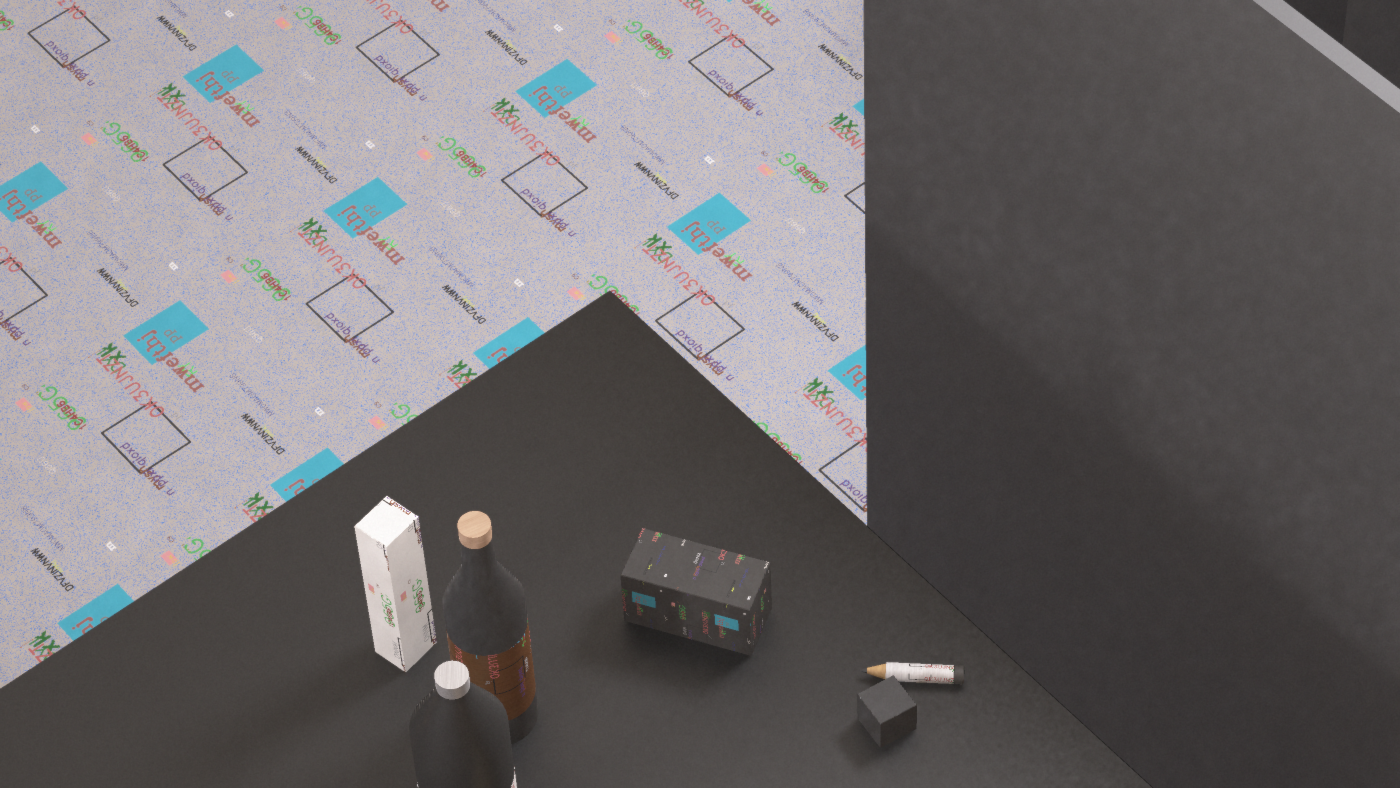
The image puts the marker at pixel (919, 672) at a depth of 3.98 metres.
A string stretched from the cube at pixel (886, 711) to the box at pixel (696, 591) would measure 0.22 metres.
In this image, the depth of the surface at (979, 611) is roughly 4.90 metres.
